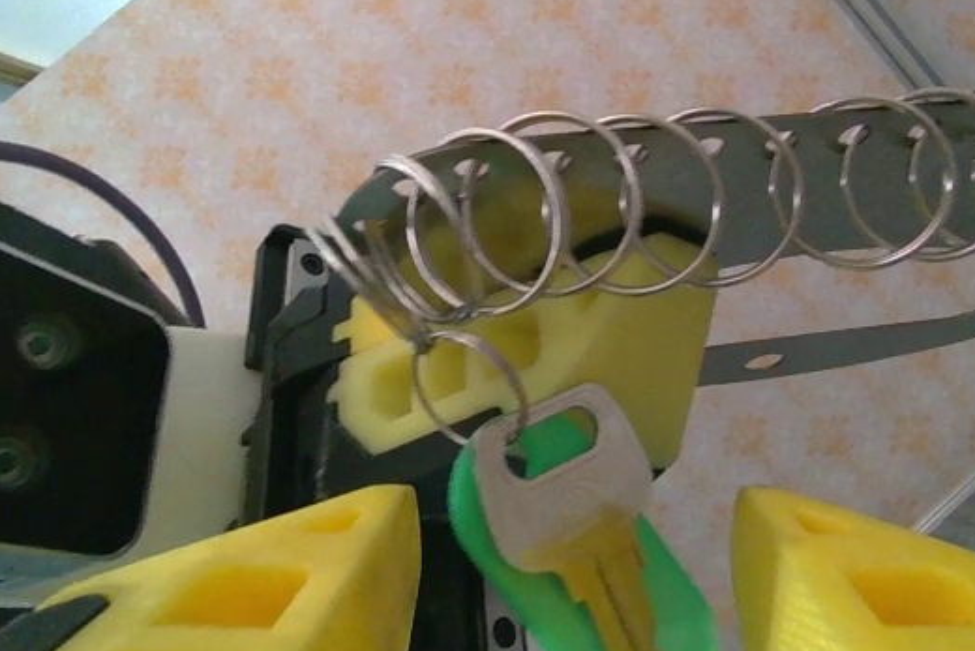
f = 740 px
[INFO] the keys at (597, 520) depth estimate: 94 mm
